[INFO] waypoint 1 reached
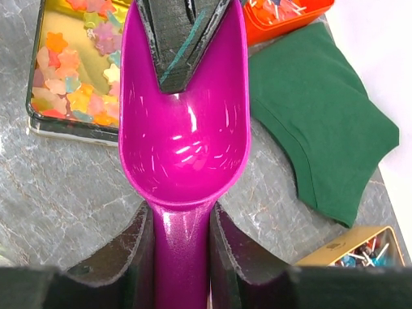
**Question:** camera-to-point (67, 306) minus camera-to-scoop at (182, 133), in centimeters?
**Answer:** Just about -12.2 cm.

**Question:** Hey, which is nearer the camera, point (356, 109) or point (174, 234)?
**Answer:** Point (174, 234).

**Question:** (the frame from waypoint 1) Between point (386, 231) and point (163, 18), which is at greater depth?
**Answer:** Point (386, 231) is deeper.

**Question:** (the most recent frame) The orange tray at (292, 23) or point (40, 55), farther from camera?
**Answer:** The orange tray at (292, 23) is more distant.

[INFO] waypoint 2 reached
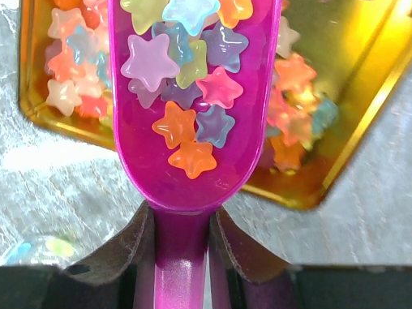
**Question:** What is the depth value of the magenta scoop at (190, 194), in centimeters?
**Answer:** Estimated at 11.8 cm.

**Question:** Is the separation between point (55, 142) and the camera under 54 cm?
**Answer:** Yes

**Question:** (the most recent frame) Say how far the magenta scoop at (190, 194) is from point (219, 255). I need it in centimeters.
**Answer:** About 3.4 cm.

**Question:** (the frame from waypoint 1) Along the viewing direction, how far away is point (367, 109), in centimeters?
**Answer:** It's about 53.0 cm away.

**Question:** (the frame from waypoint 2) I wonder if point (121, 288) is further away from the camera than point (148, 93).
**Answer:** No

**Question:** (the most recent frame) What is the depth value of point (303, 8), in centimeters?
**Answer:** That's 17.9 cm.

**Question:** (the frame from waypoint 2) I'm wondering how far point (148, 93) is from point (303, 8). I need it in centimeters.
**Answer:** I get 11.4 cm.

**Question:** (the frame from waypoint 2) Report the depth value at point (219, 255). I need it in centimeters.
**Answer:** Somewhere near 8.8 cm.

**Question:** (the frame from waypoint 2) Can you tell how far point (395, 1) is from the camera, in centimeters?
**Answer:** Somewhere near 17.7 cm.

